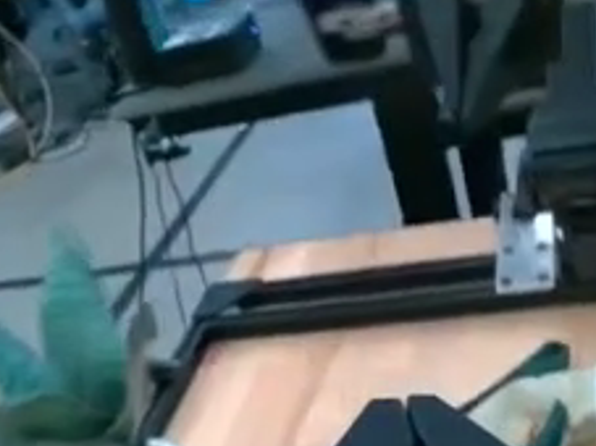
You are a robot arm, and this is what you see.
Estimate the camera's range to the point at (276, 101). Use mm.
About 1081 mm from the camera.
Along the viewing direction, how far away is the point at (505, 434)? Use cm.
About 43 cm.
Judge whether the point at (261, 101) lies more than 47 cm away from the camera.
yes
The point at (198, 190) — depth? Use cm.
Its depth is about 346 cm.
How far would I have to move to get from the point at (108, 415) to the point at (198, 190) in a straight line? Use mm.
roughly 2994 mm
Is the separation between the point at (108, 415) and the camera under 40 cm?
no
